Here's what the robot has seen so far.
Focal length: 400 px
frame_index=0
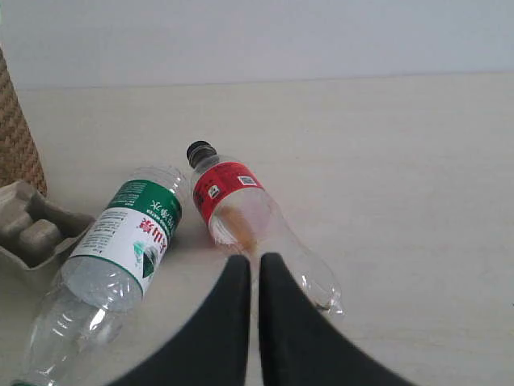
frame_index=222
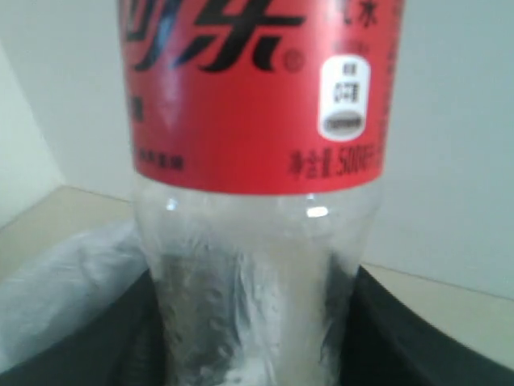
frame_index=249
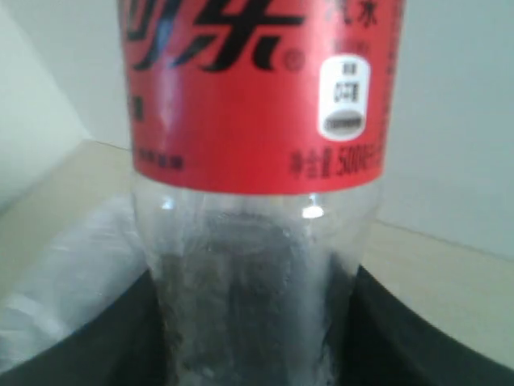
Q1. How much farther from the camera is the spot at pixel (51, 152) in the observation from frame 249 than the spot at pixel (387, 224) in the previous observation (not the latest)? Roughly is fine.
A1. 203 mm.

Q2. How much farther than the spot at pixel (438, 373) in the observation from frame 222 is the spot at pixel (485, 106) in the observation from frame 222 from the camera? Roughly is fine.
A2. About 323 mm.

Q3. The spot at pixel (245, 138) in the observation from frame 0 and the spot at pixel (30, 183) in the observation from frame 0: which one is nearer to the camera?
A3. The spot at pixel (30, 183) in the observation from frame 0.

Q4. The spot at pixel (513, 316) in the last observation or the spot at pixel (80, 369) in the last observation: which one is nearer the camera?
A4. The spot at pixel (80, 369) in the last observation.

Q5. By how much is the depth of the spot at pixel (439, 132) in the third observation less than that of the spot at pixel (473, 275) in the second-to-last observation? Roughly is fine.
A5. 94 mm.

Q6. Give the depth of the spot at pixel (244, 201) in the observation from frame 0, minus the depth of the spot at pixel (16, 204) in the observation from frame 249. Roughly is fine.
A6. -423 mm.

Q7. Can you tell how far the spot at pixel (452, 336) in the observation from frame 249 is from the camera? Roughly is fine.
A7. About 468 mm.

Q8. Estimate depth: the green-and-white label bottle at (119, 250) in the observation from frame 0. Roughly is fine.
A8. About 300 mm.

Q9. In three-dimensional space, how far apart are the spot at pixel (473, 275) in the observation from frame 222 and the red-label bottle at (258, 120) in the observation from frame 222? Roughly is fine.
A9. About 562 mm.

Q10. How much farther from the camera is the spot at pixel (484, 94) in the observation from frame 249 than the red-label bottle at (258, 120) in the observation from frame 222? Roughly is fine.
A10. 318 mm.

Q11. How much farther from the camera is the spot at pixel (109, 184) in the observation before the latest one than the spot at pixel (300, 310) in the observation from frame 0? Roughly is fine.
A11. 695 mm.

